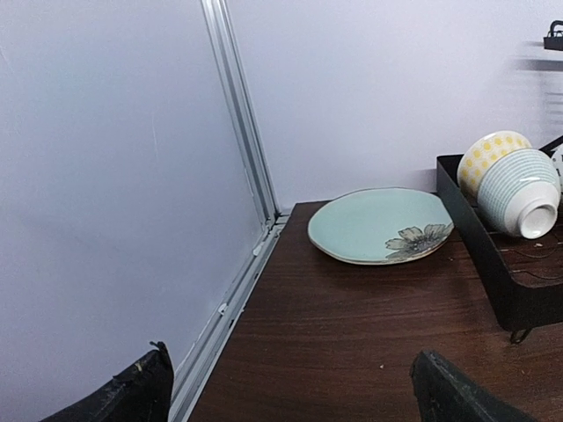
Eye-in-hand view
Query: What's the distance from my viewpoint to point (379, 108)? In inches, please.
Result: 16.8 inches
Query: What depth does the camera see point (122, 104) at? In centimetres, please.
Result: 24.6 centimetres
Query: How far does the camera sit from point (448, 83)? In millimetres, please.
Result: 377 millimetres
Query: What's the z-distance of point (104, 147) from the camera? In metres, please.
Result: 0.226 metres
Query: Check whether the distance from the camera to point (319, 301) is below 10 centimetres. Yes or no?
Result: no
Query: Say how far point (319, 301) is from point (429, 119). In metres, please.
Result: 0.327 metres
